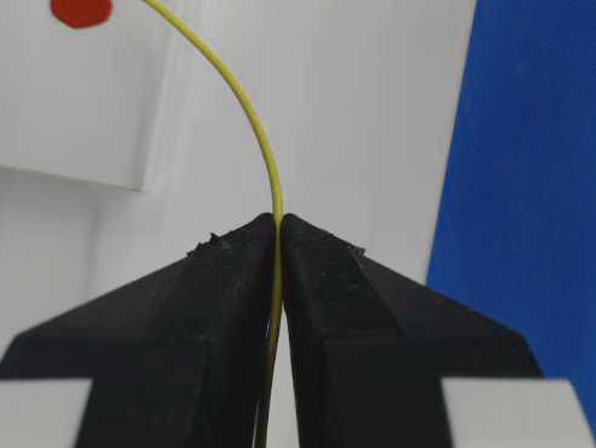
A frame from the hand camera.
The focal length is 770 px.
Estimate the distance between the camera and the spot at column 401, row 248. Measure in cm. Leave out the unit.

24.0

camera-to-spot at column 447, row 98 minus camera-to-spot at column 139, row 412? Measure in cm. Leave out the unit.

17.3

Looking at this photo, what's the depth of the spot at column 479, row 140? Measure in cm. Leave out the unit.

24.6

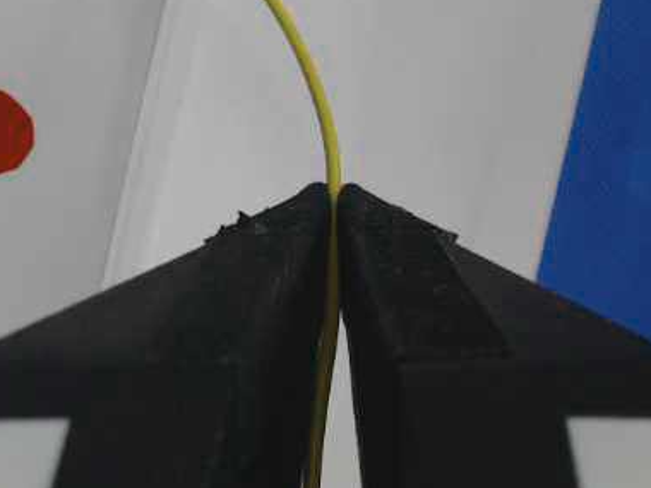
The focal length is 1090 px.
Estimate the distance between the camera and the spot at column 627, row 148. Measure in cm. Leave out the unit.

23.3

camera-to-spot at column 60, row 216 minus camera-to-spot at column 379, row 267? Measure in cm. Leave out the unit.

8.1

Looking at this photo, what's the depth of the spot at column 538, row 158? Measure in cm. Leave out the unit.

22.9

